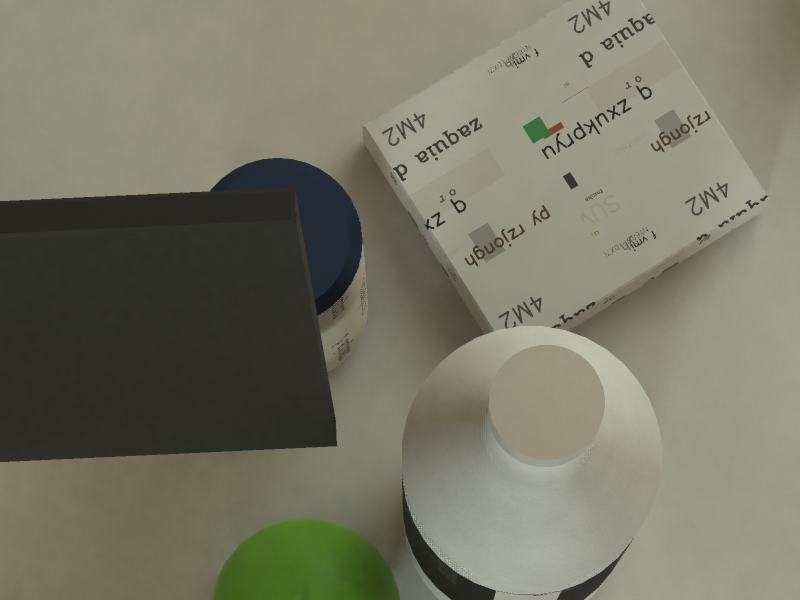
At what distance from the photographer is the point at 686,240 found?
1.171 metres

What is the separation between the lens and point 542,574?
989 millimetres

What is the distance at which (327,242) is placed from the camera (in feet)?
3.491

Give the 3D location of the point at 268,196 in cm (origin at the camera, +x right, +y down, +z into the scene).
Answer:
(-2.7, -2.1, 70.9)

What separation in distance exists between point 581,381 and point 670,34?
34.7 cm

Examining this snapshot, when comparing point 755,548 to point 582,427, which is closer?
point 582,427

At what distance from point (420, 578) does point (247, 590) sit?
0.079 m

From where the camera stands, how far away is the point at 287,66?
3.971ft

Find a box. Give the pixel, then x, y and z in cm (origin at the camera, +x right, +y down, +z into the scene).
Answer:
(564,167), at (5.6, -4.5, 117.6)

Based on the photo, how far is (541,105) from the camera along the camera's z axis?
1179 millimetres

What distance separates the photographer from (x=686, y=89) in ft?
3.871

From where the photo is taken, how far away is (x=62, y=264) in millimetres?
741

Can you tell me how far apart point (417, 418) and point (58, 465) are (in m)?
0.230

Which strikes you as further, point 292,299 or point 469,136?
point 469,136

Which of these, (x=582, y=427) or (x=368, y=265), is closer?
(x=582, y=427)

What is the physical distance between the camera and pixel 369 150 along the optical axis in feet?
3.943

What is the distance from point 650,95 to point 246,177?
0.582 ft

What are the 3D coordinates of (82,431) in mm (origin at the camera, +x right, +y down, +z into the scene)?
(-94, 39, 1018)
